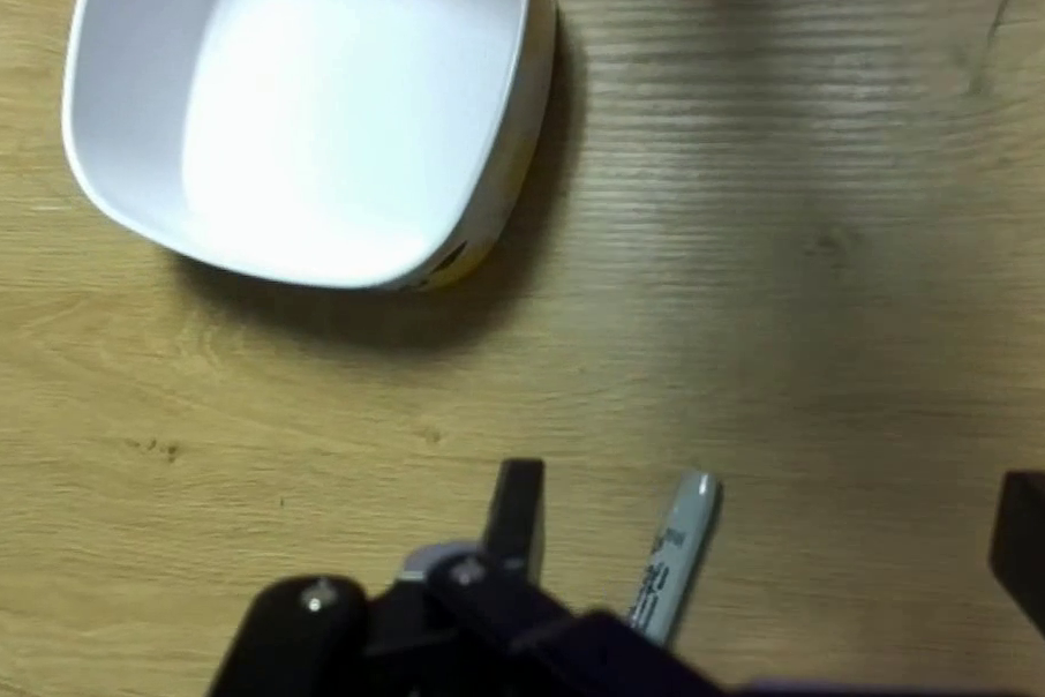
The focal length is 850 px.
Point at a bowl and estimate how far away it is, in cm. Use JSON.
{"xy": [298, 130], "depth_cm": 36.9}
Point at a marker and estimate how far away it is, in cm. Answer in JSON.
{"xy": [683, 538], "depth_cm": 33.3}
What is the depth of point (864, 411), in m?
0.33
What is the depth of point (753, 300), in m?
0.34
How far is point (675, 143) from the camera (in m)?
0.34
